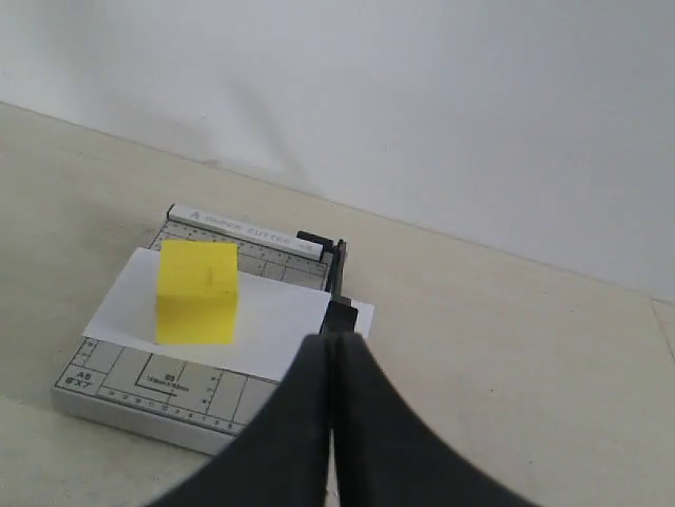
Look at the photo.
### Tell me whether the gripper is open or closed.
The gripper appears to be closed, with its dark fingers together.

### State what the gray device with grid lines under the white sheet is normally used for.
It is normally used for trimming sheets of paper to size.

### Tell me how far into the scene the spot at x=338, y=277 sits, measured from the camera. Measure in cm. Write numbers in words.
Fifty-one centimetres.

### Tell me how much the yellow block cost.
I can't tell what the yellow block cost from the photo.

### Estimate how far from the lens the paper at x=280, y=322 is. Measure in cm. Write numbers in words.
Forty-seven centimetres.

